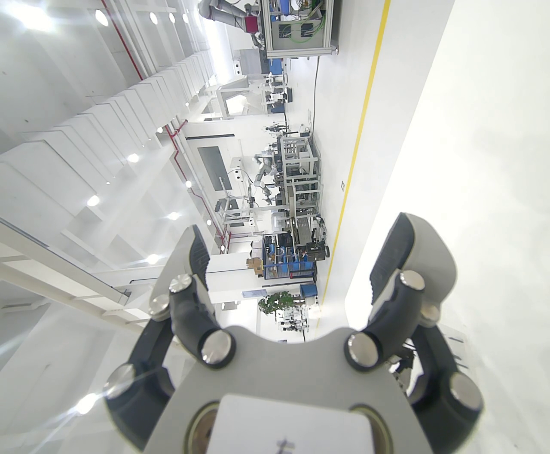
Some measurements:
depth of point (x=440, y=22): 1.00 metres
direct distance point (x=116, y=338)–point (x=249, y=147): 5.96 metres
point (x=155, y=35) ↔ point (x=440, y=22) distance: 5.67 metres
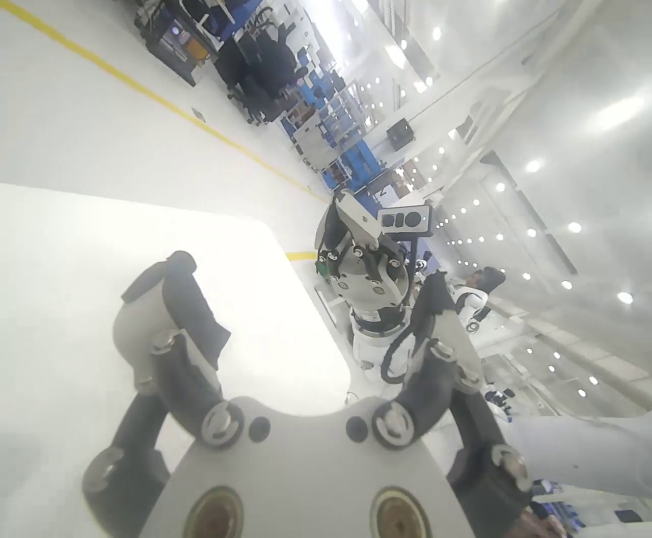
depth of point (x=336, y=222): 0.19 metres
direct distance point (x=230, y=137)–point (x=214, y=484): 3.22 metres
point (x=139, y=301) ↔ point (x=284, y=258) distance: 0.68 metres
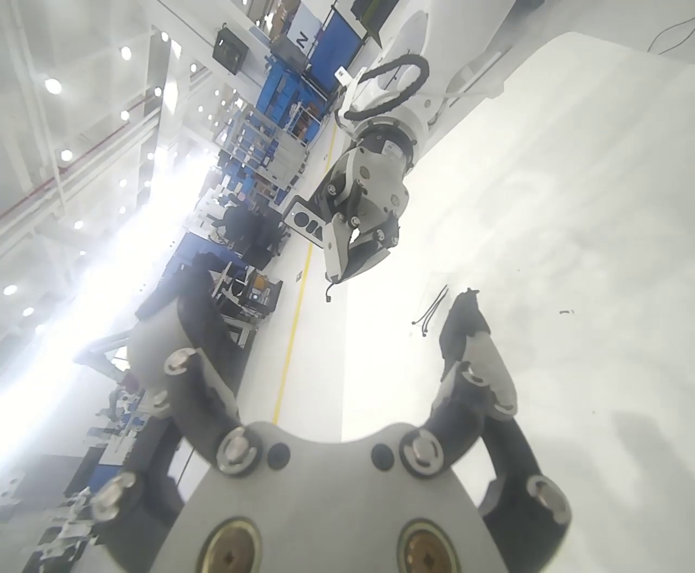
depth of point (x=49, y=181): 4.70 metres
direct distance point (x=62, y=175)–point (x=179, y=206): 2.00 metres
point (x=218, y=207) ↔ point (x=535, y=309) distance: 5.15 metres
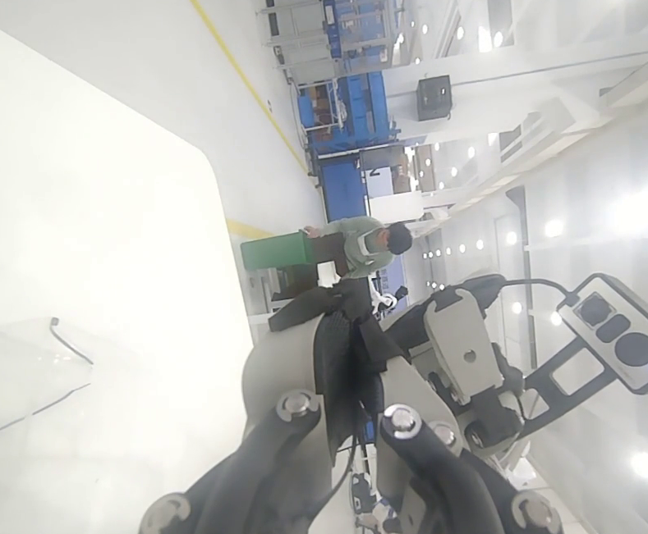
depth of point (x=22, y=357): 0.28 metres
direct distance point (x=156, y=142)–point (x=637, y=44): 6.21 metres
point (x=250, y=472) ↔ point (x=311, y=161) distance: 7.24 metres
